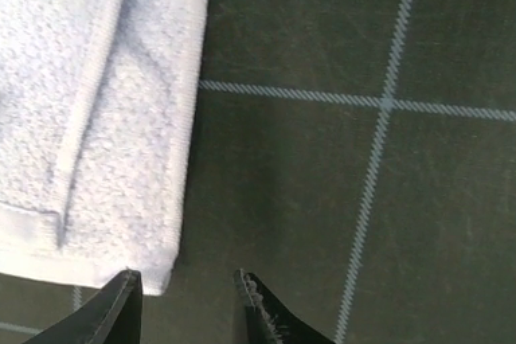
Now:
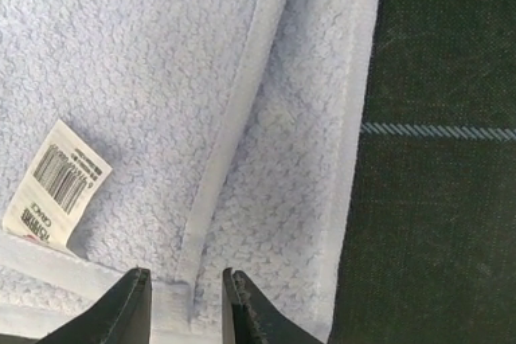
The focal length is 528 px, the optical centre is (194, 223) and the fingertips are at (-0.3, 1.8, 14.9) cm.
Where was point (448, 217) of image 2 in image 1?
[267, 161]
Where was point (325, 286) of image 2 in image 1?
[172, 218]
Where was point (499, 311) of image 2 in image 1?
[307, 240]
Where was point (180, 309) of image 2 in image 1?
[50, 234]
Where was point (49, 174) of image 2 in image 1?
out of view
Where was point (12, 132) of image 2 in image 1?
out of view
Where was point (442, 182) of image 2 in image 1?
[263, 132]
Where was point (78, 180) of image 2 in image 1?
out of view
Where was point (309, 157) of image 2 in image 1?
[156, 107]
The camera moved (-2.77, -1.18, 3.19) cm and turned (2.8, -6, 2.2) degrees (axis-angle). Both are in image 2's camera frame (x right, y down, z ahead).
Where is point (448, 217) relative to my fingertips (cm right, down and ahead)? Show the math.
Same point in image 1: (267, 161)
Lens distortion: small
With the camera's turn undone = (267, 161) rotated by (-2.8, 6, -2.2) degrees = (322, 182)
Disparity in x = 322 - 448 = -126 px
Pixels from centre = 322 - 194 = 128 px
Depth = (focal length * move right - pixels from centre * move ahead) / disparity = (528 * (-2.77) - 128 * 3.19) / (-126) = (-1462.56 - 408.32) / (-126) = -1870.88 / (-126) = 14.8 cm
Right of the camera = (x - centre x) * depth / focal length = (448 - 194) * 14.8 / 528 = 7.1 cm
Down from the camera = (y - centre y) * depth / focal length = (217 - 223) * 14.8 / 528 = -0.2 cm
From the fingertips = (right, down, depth) - fingertips = (7.1, -0.2, 14.8) - (-0.3, 1.8, 14.9) = (7.4, -2.0, -0.1) cm
Is that point where the fingertips would close? no
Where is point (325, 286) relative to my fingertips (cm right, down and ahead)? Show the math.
Same point in image 1: (172, 218)
Lens distortion: small
With the camera's turn undone = (172, 218) rotated by (-2.8, 6, -2.2) degrees = (228, 244)
Disparity in x = 228 - 325 = -97 px
Pixels from centre = 228 - 194 = 34 px
Depth = (focal length * move right - pixels from centre * move ahead) / disparity = (528 * (-2.77) - 34 * 3.19) / (-97) = (-1462.56 - 108.46) / (-97) = -1571.02 / (-97) = 16.2 cm
Right of the camera = (x - centre x) * depth / focal length = (325 - 194) * 16.2 / 528 = 4.0 cm
Down from the camera = (y - centre y) * depth / focal length = (286 - 223) * 16.2 / 528 = 1.9 cm
From the fingertips = (right, down, depth) - fingertips = (4.0, 1.9, 16.2) - (-0.3, 1.8, 14.9) = (4.3, 0.1, 1.3) cm
Is that point where the fingertips would close? maybe
